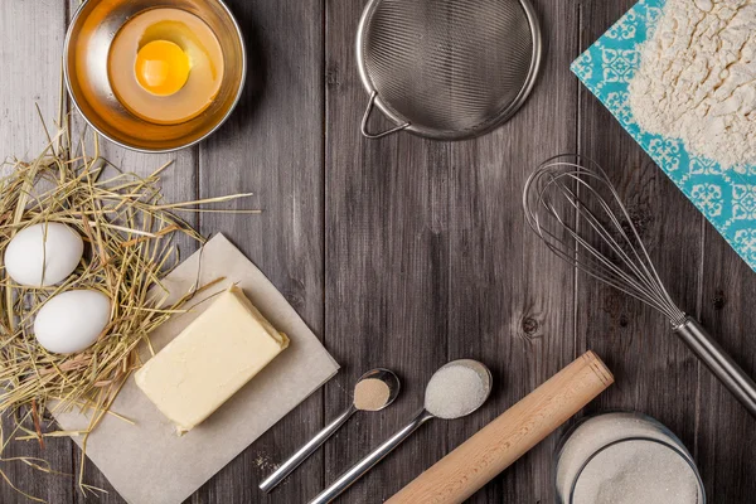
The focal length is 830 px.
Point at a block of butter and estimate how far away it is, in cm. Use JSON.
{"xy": [211, 359], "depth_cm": 56.4}
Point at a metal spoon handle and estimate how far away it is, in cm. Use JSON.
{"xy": [306, 450], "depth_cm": 58.6}
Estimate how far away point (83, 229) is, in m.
0.581
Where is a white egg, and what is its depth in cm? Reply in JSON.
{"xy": [72, 320], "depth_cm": 54.9}
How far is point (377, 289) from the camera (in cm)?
59.4
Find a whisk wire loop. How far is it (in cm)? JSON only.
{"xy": [589, 223], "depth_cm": 58.7}
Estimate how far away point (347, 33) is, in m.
0.584
